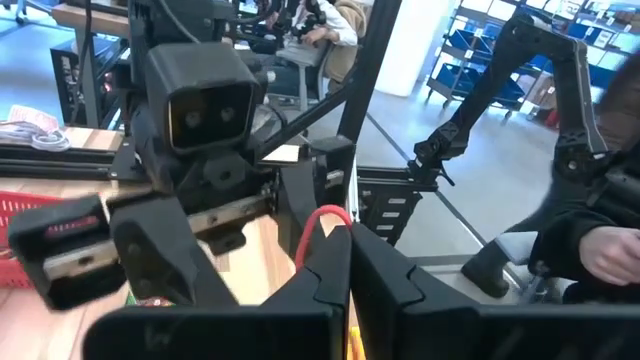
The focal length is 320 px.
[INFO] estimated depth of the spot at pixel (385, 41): 0.56 metres
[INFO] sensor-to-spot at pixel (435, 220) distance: 2.28 metres
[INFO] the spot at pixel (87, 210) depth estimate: 0.15 metres
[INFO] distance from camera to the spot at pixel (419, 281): 0.07 metres
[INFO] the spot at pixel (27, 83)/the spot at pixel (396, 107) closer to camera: the spot at pixel (27, 83)
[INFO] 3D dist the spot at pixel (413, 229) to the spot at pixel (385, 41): 1.75 metres
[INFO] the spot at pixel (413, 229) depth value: 2.14 metres
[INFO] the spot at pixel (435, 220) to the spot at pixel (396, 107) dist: 2.14 metres
